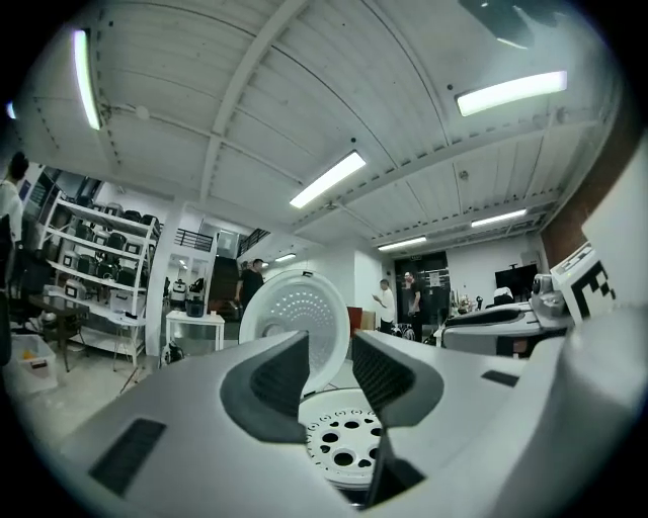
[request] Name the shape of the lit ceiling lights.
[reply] Long, narrow rectangles
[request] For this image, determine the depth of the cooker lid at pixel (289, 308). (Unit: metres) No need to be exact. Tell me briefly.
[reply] In this image, the depth of the cooker lid at pixel (289, 308) is roughly 0.3 metres.
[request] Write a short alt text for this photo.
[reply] Gripper's wide-angle view of a workshop
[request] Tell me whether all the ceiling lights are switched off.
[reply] No, several ceiling lights are on.
